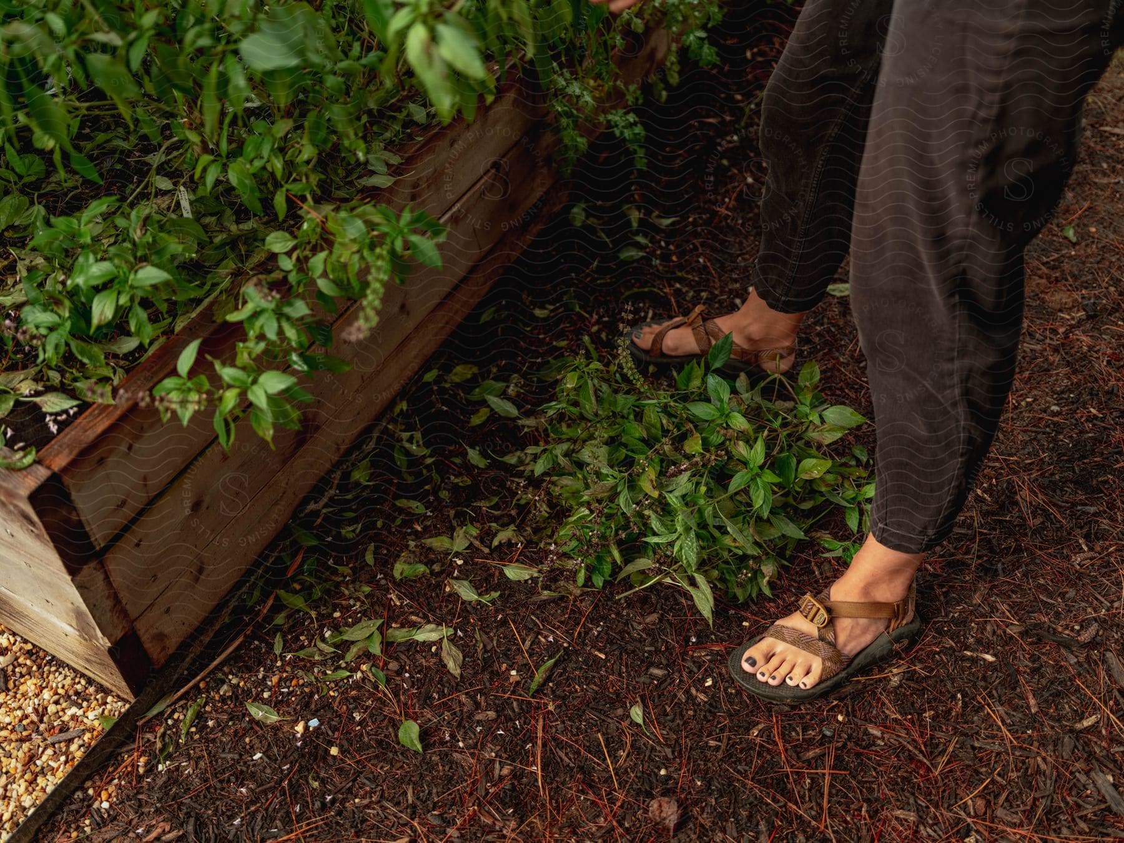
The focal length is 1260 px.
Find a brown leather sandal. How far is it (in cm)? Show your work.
Pixel: (826, 643)
Edge pixels: (736, 681), (914, 609)
Apparent size = √((914 - 736)² + (681 - 609)²) = 192 px
True size ≈ 25.2 cm
Depth = focal length × true size / apparent size = 1260 × 25.2 / 192 = 165.4 cm
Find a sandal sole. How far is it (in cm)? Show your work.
Pixel: (828, 685)
Edge pixels: (743, 687), (918, 633)
Apparent size = √((918 - 743)² + (687 - 633)²) = 183 px
True size ≈ 24.2 cm
Depth = focal length × true size / apparent size = 1260 × 24.2 / 183 = 166.6 cm
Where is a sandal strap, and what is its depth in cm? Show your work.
Pixel: (854, 609)
Edge pixels: (798, 611), (913, 608)
Apparent size = √((913 - 798)² + (611 - 608)²) = 115 px
True size ≈ 15.1 cm
Depth = focal length × true size / apparent size = 1260 × 15.1 / 115 = 165.4 cm
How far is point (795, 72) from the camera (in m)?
1.632
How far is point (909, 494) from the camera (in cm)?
150.9
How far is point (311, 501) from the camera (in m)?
1.833
